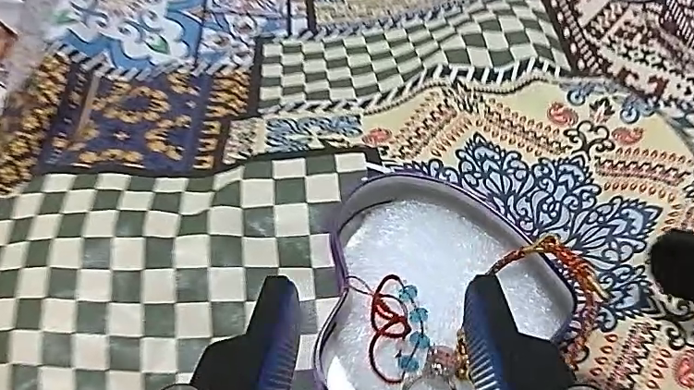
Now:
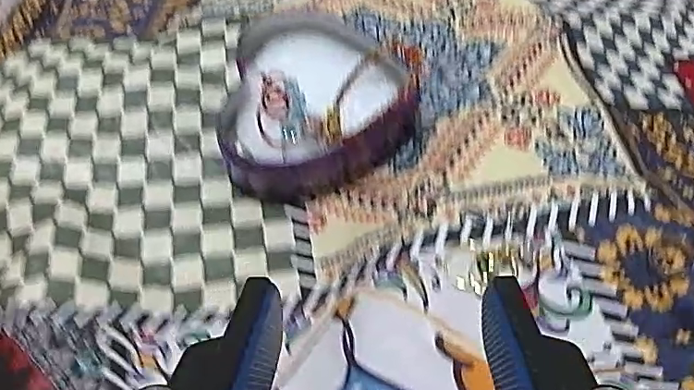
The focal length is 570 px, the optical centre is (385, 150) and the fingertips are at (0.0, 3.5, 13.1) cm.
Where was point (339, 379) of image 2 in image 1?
out of view
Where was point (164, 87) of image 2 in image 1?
[230, 265]
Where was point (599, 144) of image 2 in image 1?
out of view
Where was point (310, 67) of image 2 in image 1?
[431, 262]
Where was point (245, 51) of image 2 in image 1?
[339, 224]
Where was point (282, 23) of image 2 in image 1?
[387, 184]
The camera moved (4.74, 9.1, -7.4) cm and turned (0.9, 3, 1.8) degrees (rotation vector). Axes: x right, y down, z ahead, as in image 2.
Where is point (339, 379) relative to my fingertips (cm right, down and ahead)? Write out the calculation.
Same point in image 1: out of view, so can't triangulate
Depth by eye ≈ 18.9 cm
Right of the camera ≈ -1.6 cm
Down from the camera ≈ 8.1 cm
From the fingertips = (right, down, depth) − fingertips = (-1.6, 8.1, 18.9) − (0.0, 3.5, 13.1) = (-1.6, 4.6, 5.8) cm
Would the fingertips close on that exact spot? no
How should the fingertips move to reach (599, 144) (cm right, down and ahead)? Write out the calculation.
Same point in image 1: out of view, so can't triangulate
Depth by eye ≈ 27.9 cm
Right of the camera ≈ 11.0 cm
Down from the camera ≈ -0.3 cm
From the fingertips = (right, down, depth) − fingertips = (11.0, -0.3, 27.9) − (0.0, 3.5, 13.1) = (11.0, -3.8, 14.8) cm
Would the fingertips close on that exact spot? no
